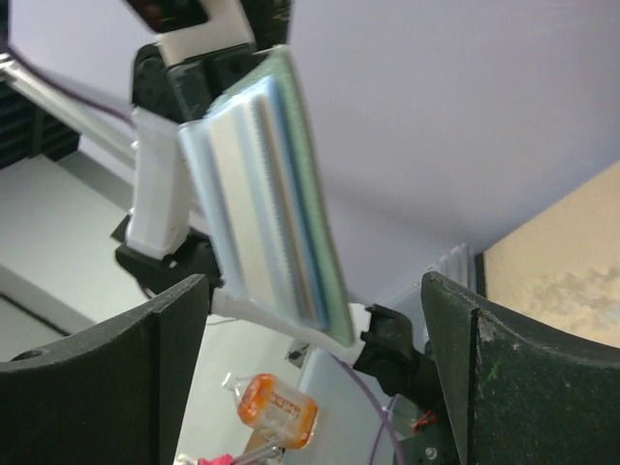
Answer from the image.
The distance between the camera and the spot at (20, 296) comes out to 264.3 centimeters.
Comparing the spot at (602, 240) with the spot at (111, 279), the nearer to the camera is the spot at (602, 240).
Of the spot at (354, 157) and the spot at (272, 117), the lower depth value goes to the spot at (272, 117).
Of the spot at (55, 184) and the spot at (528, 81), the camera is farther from the spot at (55, 184).
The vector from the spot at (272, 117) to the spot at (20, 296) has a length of 328.8 centimeters.
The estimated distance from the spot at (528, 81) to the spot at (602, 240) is 23.5 centimeters.
